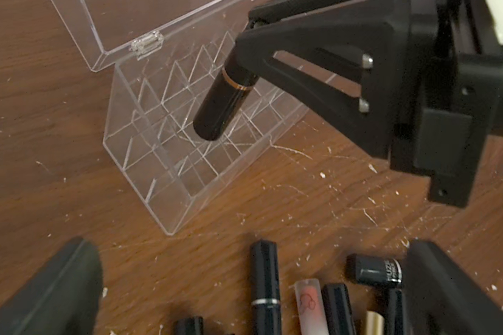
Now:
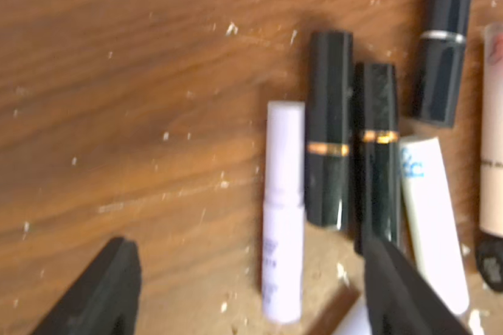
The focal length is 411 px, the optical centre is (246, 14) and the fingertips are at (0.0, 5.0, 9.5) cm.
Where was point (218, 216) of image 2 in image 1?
out of view
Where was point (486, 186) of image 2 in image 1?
out of view
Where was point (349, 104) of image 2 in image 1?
out of view
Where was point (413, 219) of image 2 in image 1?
out of view
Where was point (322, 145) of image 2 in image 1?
out of view
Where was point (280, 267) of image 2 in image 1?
out of view
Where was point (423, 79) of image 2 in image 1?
out of view
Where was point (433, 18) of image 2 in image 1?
[257, 290]
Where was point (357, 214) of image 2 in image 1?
out of view
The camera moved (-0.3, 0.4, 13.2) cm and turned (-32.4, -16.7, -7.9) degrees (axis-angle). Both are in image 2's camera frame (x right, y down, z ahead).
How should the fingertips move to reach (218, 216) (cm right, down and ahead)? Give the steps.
Same point in image 1: out of view, so can't triangulate
Depth ≈ 18.3 cm
Right of the camera ≈ -1.3 cm
Down from the camera ≈ 8.3 cm
From the fingertips = (right, down, depth) - fingertips = (-1.3, 8.3, 18.3) - (0.0, 5.0, 9.5) = (-1.3, 3.3, 8.8) cm
Between the fingers? no
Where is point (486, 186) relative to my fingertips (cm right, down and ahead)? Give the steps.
Same point in image 1: out of view, so can't triangulate
Depth ≈ 19.3 cm
Right of the camera ≈ 11.2 cm
Down from the camera ≈ 7.5 cm
From the fingertips = (right, down, depth) - fingertips = (11.2, 7.5, 19.3) - (0.0, 5.0, 9.5) = (11.2, 2.5, 9.8) cm
Between the fingers? no
